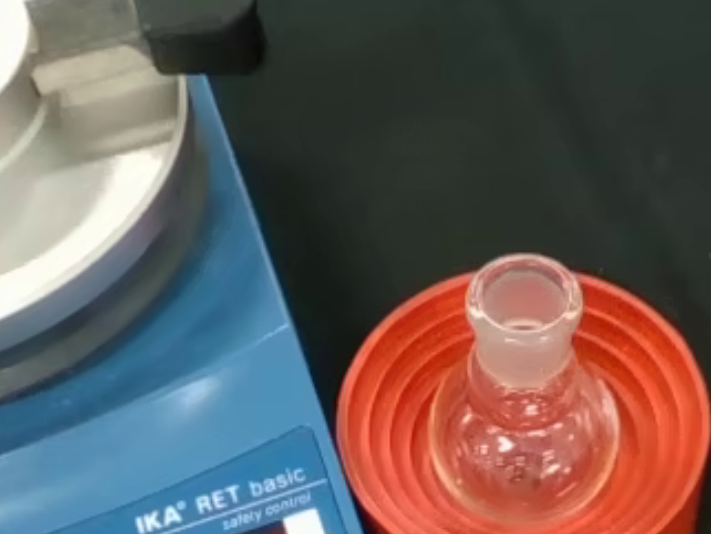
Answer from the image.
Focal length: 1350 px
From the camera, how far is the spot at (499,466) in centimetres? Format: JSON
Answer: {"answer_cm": 33.3}
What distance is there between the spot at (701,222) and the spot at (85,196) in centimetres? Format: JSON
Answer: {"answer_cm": 19.9}
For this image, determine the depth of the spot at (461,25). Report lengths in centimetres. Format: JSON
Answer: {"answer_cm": 50.2}
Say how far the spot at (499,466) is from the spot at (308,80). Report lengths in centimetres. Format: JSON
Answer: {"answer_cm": 20.4}
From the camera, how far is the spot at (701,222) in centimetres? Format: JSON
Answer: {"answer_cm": 43.2}
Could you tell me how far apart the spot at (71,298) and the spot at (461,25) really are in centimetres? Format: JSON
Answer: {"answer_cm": 22.4}
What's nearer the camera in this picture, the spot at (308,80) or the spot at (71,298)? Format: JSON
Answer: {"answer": "spot at (71,298)"}
